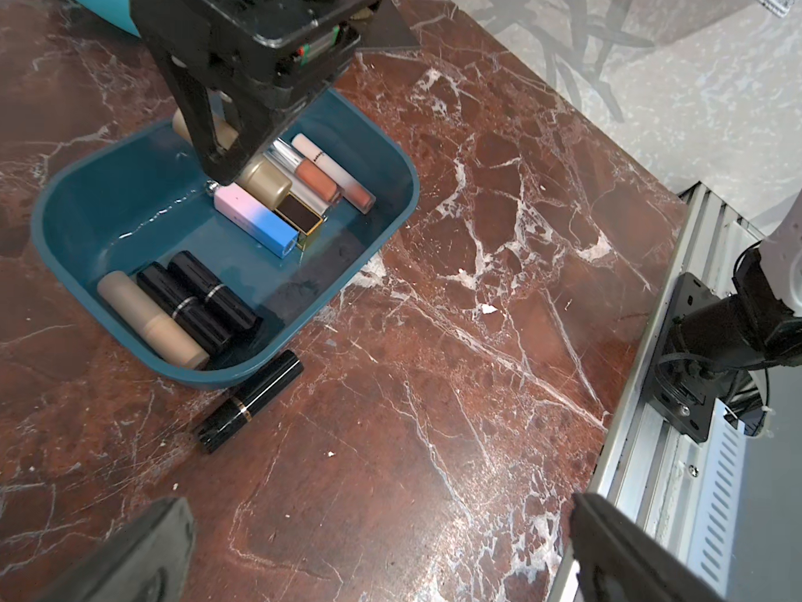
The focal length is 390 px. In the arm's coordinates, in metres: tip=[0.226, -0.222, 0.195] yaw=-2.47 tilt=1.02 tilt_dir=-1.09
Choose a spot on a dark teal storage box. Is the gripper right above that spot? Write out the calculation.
Dark teal storage box: at (125, 209)
Spot straight below the gripper: (289, 527)
Error right in the image ≈ -0.141 m
Error up in the image ≈ 0.187 m
Image right, in the arm's axes = (cos(yaw), sin(yaw)) = (cos(-2.47), sin(-2.47)) = (-0.783, -0.622)
Image up, in the arm's axes = (-sin(yaw), cos(yaw)) = (0.622, -0.783)
Move = error right × image right + error up × image up = -0.141 × (-0.783, -0.622) + 0.187 × (0.622, -0.783) = (0.227, -0.059) m
New position = tip + move = (0.226, -0.222) + (0.227, -0.059) = (0.453, -0.281) m
Length of the move = √(0.227² + (-0.059)²) = 0.235 m
Lined up (within 0.02 m)? 0.235 ≥ 0.02, so no
